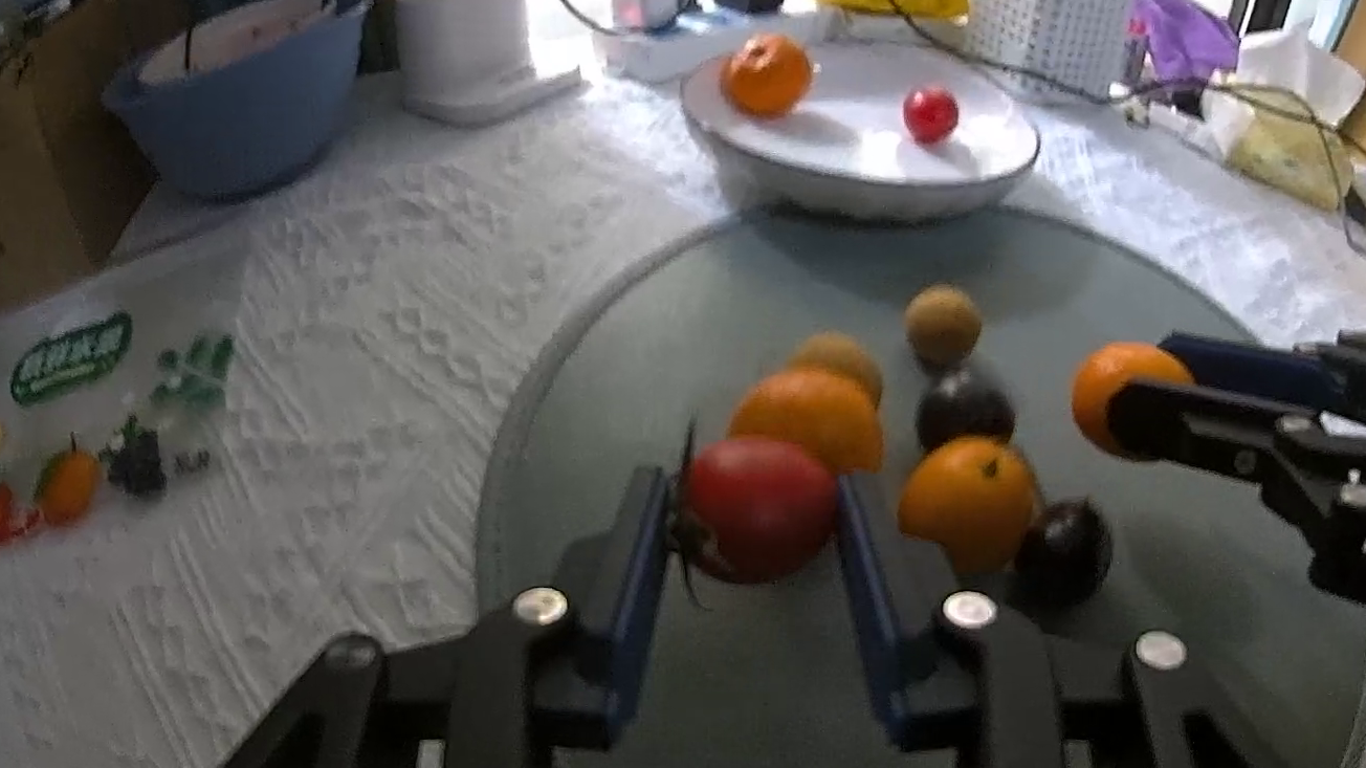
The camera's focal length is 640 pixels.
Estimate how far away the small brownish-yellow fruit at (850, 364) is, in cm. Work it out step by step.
Physical size ≈ 2.5 cm
Opposite edges: (803, 343), (882, 379)
Size in pixels = √((882 − 803)² + (379 − 343)²) = 87 px
Depth = focal length × physical size ÷ size in pixels = 640 × 2.5 ÷ 87 = 18.4 cm
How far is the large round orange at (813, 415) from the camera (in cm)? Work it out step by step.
Physical size ≈ 3.4 cm
Opposite edges: (748, 392), (882, 439)
Size in pixels = √((882 − 748)² + (439 − 392)²) = 142 px
Depth = focal length × physical size ÷ size in pixels = 640 × 3.4 ÷ 142 = 15.3 cm
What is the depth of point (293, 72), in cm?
22.9
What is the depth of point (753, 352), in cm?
20.9
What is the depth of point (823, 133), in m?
0.319
